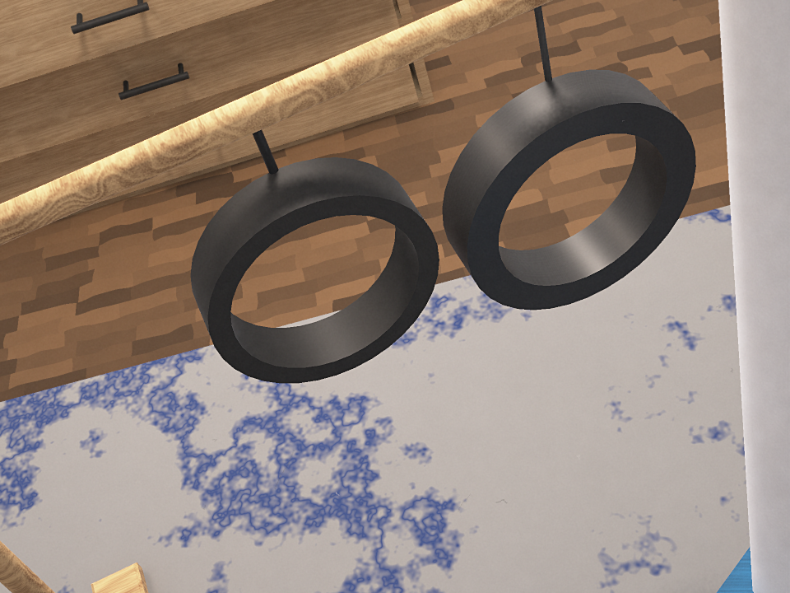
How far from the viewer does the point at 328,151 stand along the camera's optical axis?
1827 mm

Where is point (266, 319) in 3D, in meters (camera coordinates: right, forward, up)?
(-0.189, 1.620, -0.034)

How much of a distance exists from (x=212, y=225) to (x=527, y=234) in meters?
1.238

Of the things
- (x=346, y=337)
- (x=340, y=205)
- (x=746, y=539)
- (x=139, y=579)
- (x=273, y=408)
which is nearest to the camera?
(x=340, y=205)

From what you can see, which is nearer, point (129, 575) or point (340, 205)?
point (340, 205)

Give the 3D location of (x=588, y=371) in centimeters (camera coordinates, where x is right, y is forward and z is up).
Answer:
(12.1, 69.1, -4.7)

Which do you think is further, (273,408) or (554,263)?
(273,408)

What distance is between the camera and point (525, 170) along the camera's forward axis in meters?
0.414

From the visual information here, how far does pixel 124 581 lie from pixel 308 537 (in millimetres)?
112

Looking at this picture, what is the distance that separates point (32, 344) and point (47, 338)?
0.024m

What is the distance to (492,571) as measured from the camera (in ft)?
2.036

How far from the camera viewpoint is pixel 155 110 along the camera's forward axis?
5.567ft

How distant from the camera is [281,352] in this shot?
0.444 m

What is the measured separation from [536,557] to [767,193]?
1.439ft

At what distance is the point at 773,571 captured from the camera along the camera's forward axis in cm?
32.8

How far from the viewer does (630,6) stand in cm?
189.1

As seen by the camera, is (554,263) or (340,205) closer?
(340,205)

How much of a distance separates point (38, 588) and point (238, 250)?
0.221 meters

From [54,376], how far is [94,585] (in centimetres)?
103.8

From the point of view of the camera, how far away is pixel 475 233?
0.426 metres

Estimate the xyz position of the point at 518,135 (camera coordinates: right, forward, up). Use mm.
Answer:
(46, 410, 60)

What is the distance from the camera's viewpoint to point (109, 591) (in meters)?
0.654

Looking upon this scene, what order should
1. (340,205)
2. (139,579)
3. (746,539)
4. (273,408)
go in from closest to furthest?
(340,205) < (746,539) < (139,579) < (273,408)
